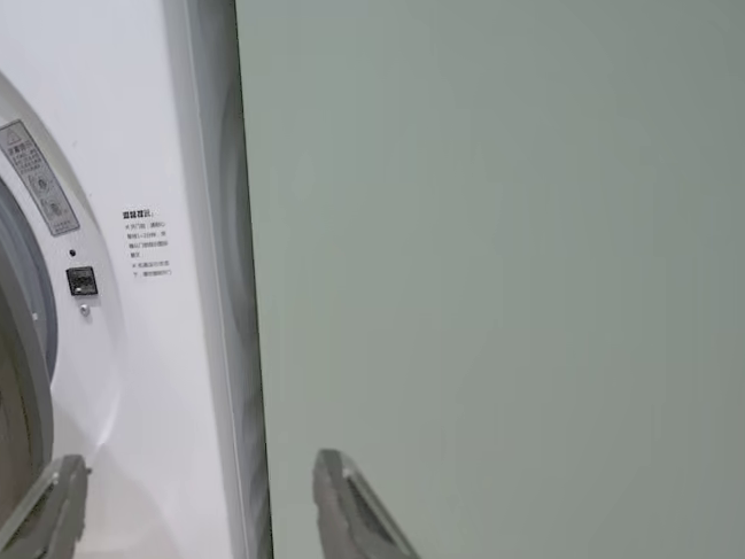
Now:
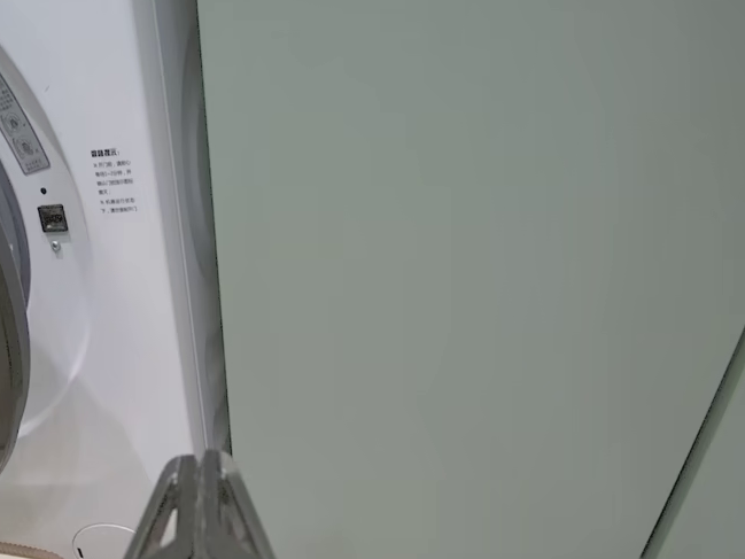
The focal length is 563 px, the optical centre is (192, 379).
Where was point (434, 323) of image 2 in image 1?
[501, 394]
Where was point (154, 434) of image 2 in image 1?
[185, 502]
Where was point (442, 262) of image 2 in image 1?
[511, 328]
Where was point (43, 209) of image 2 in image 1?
[71, 272]
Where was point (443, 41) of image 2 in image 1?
[512, 90]
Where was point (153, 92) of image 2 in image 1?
[189, 150]
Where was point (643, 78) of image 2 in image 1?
[741, 127]
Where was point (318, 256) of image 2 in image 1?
[370, 322]
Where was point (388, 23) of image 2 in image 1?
[449, 72]
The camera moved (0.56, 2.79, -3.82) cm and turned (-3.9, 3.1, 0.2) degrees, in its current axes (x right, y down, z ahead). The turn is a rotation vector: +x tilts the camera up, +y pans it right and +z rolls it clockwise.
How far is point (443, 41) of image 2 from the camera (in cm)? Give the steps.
Same point in image 1: (512, 90)
Lens distortion: too large to triangulate
Depth by eye ~ 35.3 cm
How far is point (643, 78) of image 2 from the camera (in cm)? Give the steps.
Same point in image 1: (741, 127)
Lens distortion: too large to triangulate
Depth by eye ~ 34.6 cm
